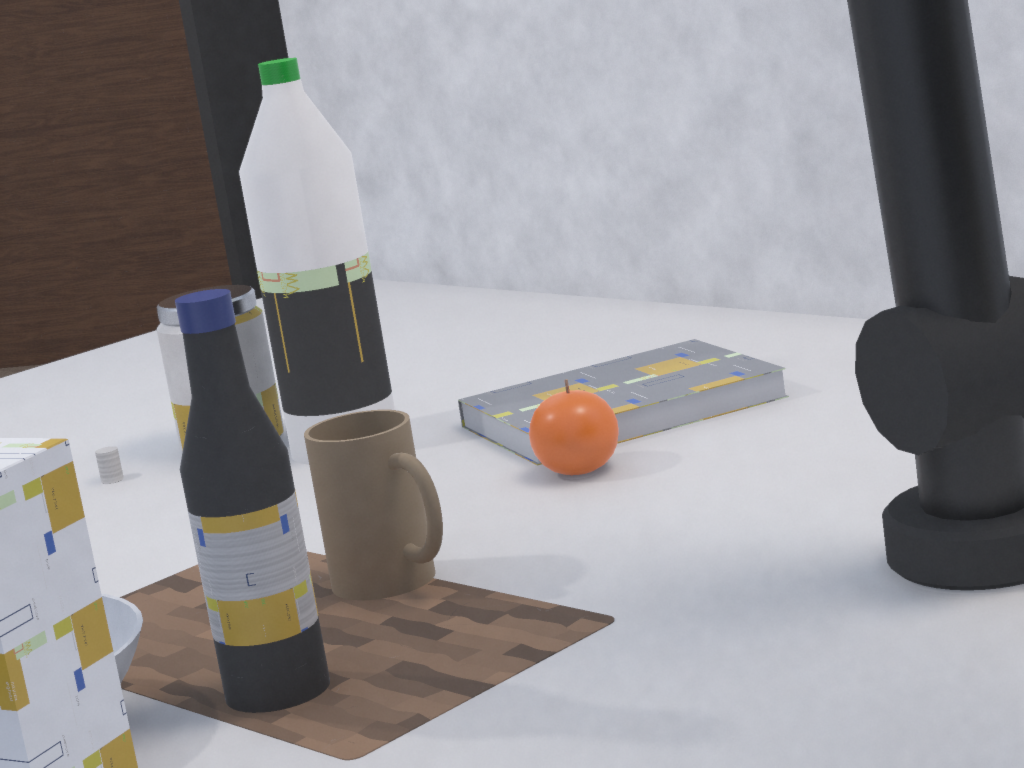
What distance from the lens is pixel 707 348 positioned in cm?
167.3

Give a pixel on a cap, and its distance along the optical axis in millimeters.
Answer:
(109,465), 1630 millimeters

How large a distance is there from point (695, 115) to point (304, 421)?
513 millimetres

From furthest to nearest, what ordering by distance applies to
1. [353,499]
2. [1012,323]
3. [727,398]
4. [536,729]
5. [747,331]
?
1. [747,331]
2. [727,398]
3. [353,499]
4. [1012,323]
5. [536,729]

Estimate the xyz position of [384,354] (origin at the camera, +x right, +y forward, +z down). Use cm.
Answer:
(-10.1, 161.1, -2.3)

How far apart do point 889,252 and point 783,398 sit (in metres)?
0.438

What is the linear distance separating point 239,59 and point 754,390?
1.147 m

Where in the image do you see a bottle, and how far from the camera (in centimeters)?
(245,523), 109.9 centimeters

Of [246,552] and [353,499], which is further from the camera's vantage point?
[353,499]

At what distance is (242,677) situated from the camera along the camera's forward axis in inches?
44.27

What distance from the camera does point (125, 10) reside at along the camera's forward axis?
16.050ft

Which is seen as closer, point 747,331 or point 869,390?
point 869,390

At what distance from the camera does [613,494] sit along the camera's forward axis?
55.63 inches

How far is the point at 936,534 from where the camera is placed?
3.759ft

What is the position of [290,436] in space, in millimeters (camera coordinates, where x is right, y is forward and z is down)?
(-175, 1613, 42)

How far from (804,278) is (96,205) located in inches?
137.55

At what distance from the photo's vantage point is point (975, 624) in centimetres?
109.9

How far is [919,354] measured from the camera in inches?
44.18

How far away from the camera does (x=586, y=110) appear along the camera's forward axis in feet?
6.475
